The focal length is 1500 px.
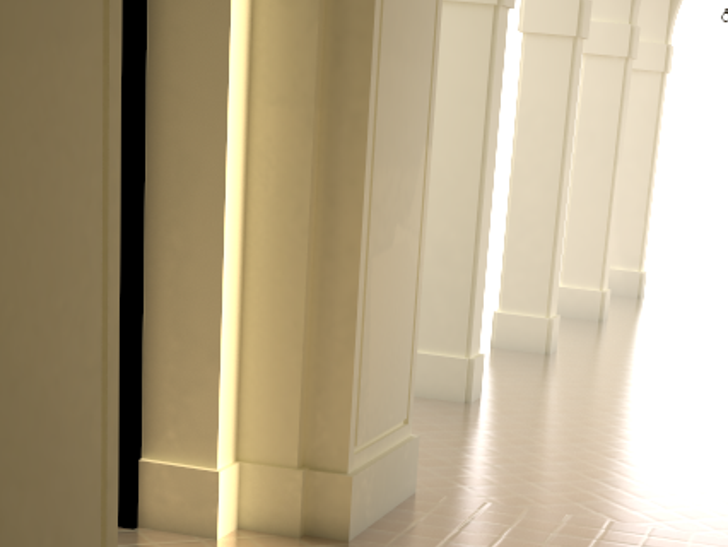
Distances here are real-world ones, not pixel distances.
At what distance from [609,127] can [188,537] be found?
44.7 feet

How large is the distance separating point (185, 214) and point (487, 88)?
5724 mm

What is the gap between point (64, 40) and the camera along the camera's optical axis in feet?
19.2

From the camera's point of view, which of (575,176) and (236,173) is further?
(575,176)

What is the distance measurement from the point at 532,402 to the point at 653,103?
1148 centimetres

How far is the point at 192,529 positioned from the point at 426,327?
568 cm

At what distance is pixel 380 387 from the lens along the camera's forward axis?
32.6 ft

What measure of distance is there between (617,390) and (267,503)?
7.28 meters

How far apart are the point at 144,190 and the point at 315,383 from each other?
58.8 inches

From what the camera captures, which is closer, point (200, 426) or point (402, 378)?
point (200, 426)

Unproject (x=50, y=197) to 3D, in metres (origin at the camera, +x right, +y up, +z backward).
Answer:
(-1.13, 0.25, -5.81)

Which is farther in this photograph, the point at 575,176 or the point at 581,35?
the point at 575,176

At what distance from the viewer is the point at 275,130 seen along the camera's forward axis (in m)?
9.31

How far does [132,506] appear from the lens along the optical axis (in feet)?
30.7

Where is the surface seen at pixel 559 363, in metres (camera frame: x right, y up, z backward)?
(2.26, -1.00, -17.55)

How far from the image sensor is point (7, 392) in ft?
18.3

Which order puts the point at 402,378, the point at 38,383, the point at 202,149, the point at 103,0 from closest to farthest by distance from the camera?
the point at 38,383 < the point at 103,0 < the point at 202,149 < the point at 402,378

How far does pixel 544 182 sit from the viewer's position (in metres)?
18.1

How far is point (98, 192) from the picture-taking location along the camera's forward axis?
616cm

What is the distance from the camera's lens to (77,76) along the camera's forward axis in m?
5.96

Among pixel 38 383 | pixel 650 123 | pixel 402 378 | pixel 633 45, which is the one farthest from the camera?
pixel 650 123

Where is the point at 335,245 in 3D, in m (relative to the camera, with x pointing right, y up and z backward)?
(-0.16, 0.16, -9.35)

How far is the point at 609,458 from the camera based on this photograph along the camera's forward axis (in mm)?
12478
